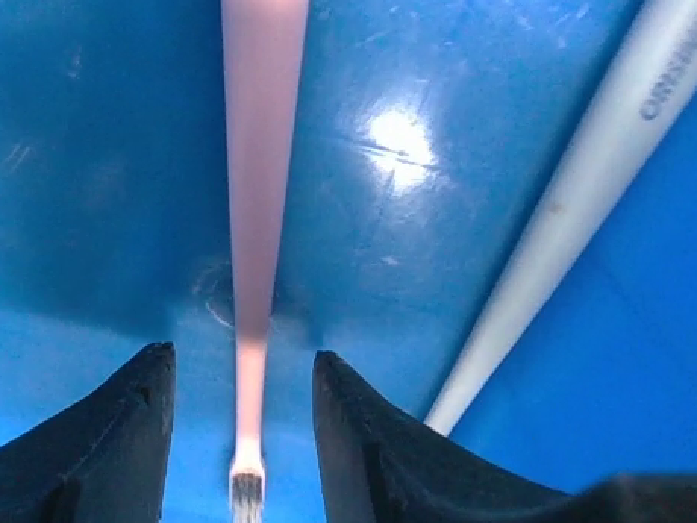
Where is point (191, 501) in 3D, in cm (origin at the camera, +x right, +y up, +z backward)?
(-4.5, -7.0, -18.3)

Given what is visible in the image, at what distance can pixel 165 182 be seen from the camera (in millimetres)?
127

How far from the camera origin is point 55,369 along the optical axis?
151 millimetres

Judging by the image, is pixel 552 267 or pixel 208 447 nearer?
pixel 552 267

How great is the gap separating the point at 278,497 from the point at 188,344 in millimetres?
61

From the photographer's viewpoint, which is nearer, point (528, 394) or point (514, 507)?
point (514, 507)

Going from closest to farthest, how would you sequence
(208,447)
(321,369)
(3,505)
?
1. (3,505)
2. (321,369)
3. (208,447)

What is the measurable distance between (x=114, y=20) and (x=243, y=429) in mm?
100

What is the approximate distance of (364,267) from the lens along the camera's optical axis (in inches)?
5.63

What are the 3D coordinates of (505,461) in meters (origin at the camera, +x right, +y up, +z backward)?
(0.035, -0.045, -0.152)

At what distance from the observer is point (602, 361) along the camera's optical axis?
0.13m

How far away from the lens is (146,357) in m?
0.13

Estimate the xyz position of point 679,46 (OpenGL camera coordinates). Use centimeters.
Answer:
(5.2, 3.4, -11.4)

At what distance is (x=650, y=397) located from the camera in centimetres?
12.0

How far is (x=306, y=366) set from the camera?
158mm

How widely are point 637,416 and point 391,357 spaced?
0.06 meters

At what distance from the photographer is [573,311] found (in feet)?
0.47

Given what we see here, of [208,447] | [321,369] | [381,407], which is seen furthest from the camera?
[208,447]

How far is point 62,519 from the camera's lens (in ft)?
0.20

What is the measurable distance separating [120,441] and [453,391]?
3.63 inches

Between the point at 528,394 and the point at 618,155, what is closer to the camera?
the point at 618,155

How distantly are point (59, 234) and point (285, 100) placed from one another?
57 mm

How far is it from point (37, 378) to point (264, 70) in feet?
0.32
